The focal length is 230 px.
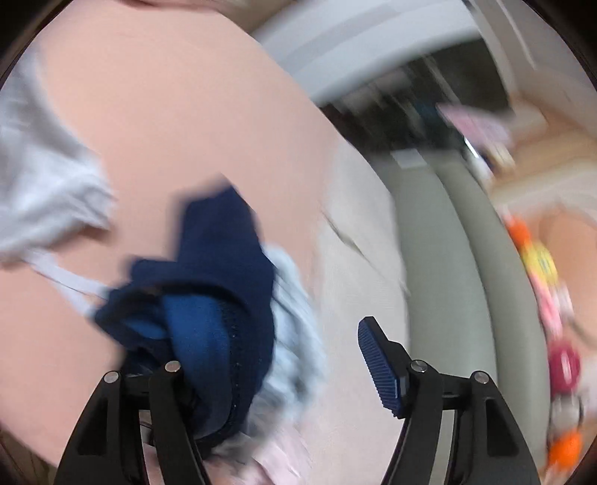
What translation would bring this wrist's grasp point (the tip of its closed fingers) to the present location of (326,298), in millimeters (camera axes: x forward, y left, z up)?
(312, -58, -42)

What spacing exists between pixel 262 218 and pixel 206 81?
371mm

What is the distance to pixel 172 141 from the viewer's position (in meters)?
0.305

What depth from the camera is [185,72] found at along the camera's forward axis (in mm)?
351

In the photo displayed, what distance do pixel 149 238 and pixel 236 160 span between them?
239 millimetres

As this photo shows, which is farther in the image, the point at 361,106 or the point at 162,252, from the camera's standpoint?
the point at 361,106

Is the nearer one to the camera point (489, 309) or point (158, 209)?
point (158, 209)

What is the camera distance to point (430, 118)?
4.956 ft

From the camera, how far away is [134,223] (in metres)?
0.235

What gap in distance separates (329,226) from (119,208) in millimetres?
436

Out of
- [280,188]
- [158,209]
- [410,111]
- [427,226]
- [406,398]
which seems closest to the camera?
[406,398]

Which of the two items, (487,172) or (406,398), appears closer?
(406,398)

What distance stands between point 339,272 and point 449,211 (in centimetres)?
69.9

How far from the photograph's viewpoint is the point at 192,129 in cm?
34.2

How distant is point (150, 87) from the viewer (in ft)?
0.910

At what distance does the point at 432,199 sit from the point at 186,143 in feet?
3.256

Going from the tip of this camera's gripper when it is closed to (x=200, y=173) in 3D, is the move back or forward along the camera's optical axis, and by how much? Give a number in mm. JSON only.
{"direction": "forward", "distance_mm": 205}

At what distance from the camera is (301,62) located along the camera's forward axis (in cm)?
133.0

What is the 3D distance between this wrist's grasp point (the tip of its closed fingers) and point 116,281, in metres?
0.210

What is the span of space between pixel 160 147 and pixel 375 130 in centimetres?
195.8

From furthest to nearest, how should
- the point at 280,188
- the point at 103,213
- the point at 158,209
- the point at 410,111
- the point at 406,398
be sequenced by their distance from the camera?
the point at 410,111
the point at 280,188
the point at 158,209
the point at 103,213
the point at 406,398

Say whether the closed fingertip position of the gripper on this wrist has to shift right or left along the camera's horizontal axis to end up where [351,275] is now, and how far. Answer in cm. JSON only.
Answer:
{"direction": "right", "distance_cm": 12.5}

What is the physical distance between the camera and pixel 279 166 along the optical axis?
514 millimetres

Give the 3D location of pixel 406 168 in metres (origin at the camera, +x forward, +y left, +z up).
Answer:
(1.131, -0.622, 0.502)

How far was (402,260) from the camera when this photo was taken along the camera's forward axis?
0.767m

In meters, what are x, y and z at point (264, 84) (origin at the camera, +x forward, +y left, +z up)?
(0.594, 0.102, 0.562)

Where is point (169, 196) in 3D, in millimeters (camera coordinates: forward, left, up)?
(283, 176, 86)
